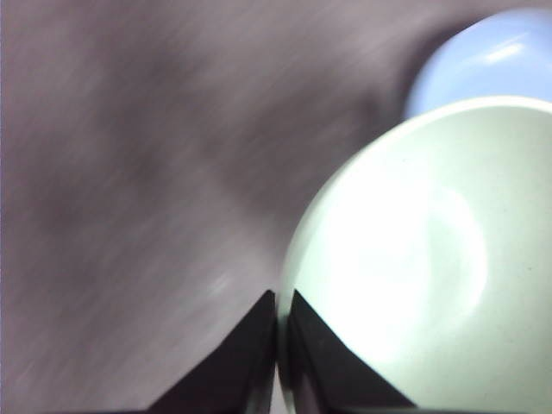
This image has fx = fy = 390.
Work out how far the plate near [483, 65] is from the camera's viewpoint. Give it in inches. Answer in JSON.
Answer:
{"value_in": 12.3}
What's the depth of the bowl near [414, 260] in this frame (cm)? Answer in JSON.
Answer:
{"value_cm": 15.8}
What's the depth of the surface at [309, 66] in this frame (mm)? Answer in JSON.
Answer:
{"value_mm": 290}
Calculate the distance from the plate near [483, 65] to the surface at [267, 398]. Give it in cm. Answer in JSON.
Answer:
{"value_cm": 31.3}
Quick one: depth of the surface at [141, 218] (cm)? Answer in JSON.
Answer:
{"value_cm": 25.6}
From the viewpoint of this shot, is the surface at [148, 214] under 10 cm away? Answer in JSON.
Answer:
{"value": false}
